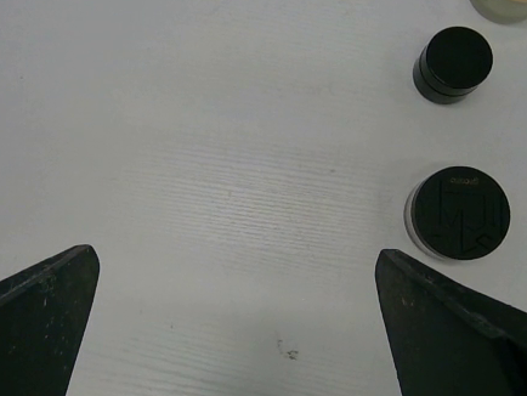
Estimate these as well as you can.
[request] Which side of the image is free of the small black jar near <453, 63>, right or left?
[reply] left
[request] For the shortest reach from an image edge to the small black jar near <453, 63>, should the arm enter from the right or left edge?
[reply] right
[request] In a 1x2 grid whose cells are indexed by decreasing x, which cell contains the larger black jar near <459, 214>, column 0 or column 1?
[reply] column 0
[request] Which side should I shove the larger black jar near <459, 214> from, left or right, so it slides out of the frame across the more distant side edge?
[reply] right
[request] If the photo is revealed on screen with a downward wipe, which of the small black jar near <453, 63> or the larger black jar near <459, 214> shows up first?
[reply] the small black jar
